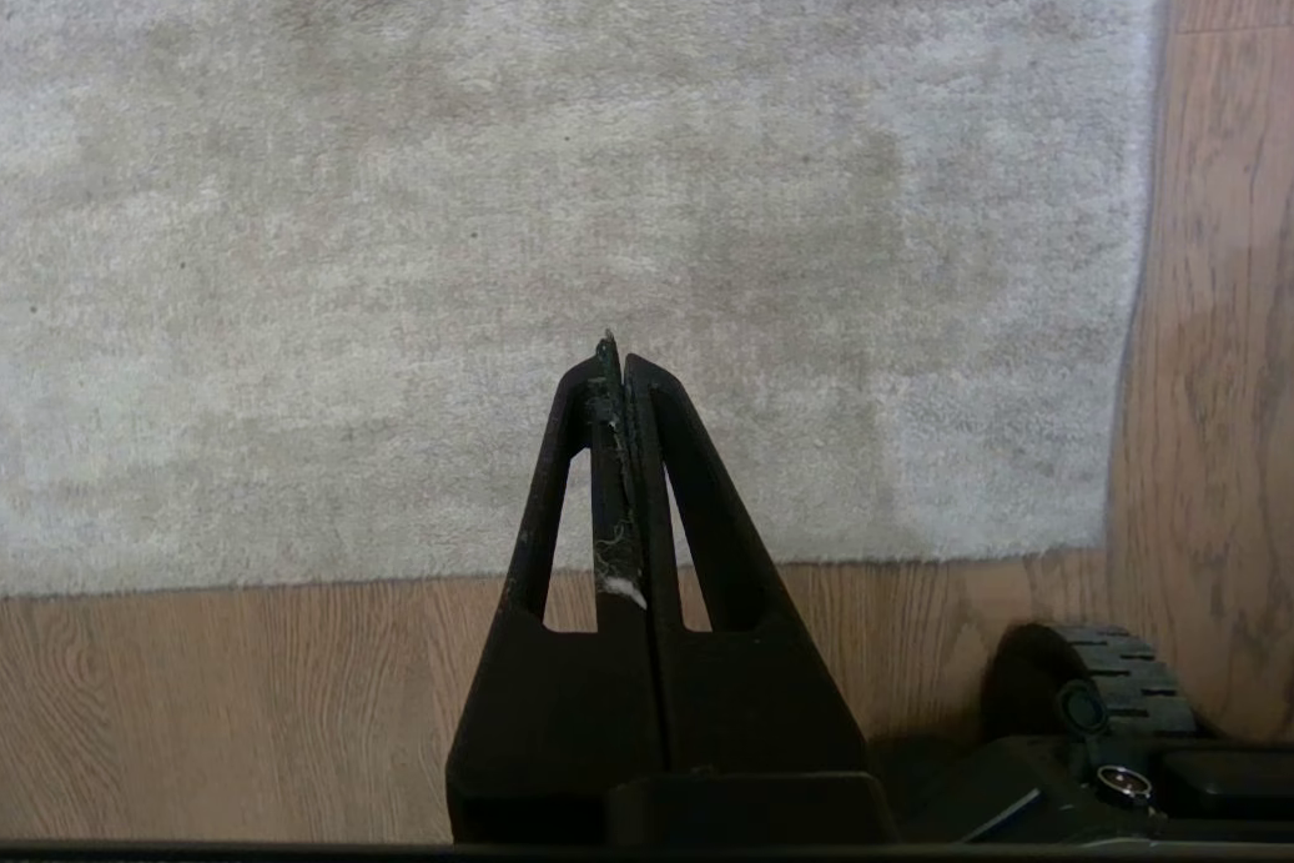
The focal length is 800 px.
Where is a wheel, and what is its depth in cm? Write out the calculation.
Position in the image: (1050, 655)
Endpoints: (984, 682), (1175, 678)
Apparent size = √((1175 - 984)² + (682 - 678)²) = 191 px
Actual size ≈ 12.9 cm
Depth = focal length · actual size / apparent size = 800 · 12.9 / 191 = 54.0 cm
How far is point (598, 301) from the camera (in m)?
0.541
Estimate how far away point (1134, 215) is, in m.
0.508
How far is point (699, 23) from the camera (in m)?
0.502
